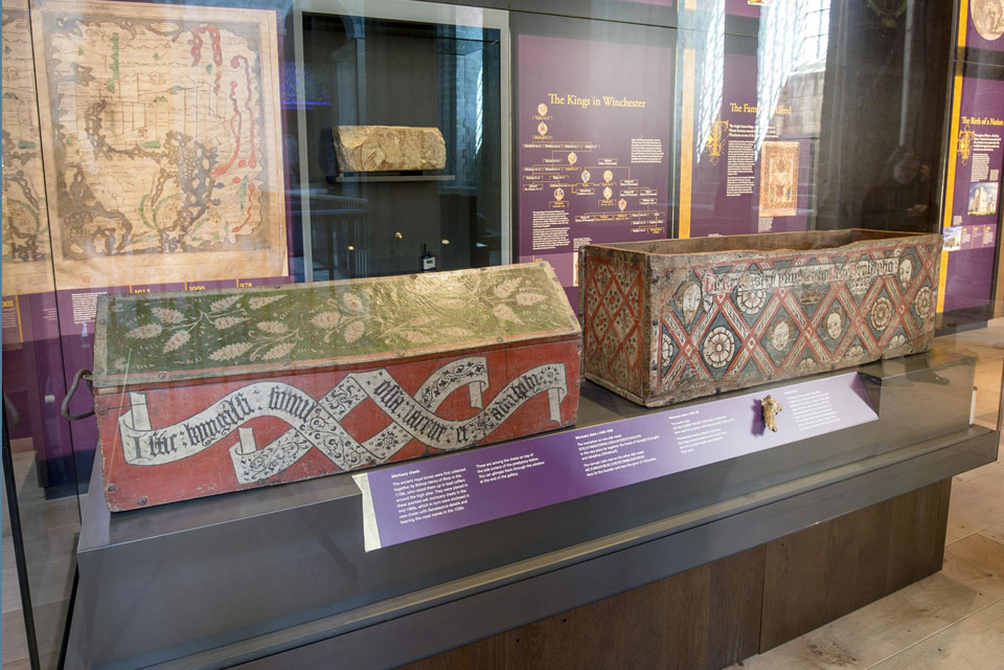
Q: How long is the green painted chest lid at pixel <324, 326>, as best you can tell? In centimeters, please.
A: approximately 90.3 cm
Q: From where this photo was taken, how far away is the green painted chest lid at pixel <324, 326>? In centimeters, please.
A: approximately 194.2 cm
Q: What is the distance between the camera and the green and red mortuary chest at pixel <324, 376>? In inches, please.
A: approximately 74.0 in
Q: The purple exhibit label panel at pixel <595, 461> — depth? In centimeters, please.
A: approximately 214.6 cm
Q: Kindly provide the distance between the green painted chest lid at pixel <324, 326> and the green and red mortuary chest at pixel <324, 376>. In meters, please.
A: approximately 0.112 m
